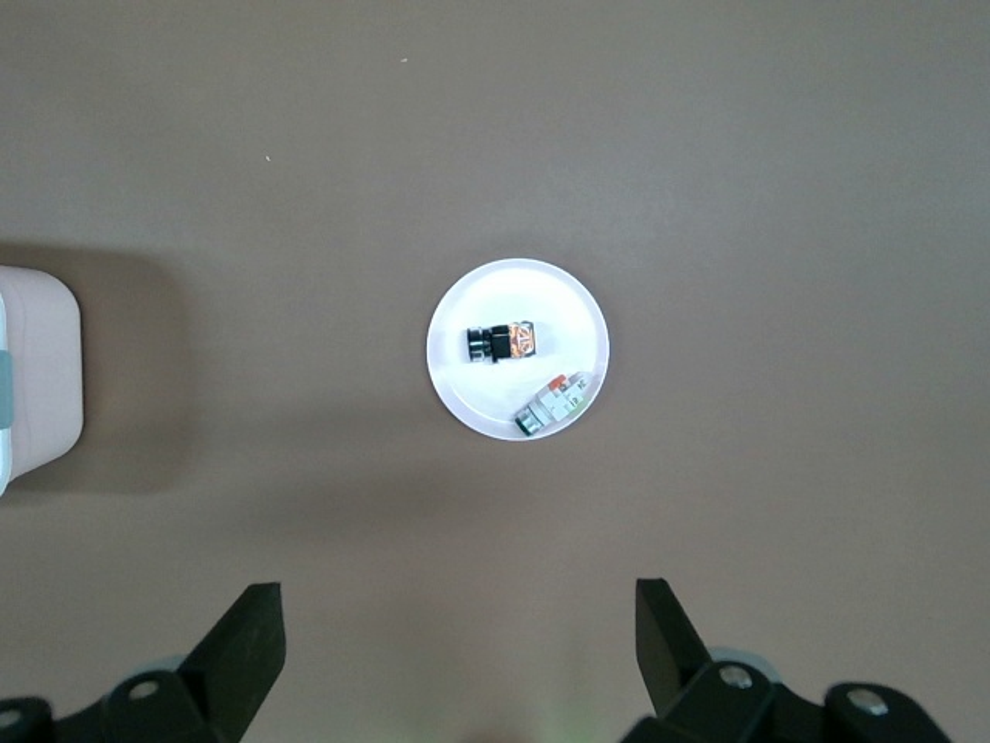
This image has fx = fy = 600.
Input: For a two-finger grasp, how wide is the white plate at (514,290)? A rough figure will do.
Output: My estimate is 18 centimetres.
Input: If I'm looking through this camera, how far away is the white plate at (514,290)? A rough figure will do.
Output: The camera is 61 centimetres from the white plate at (514,290).
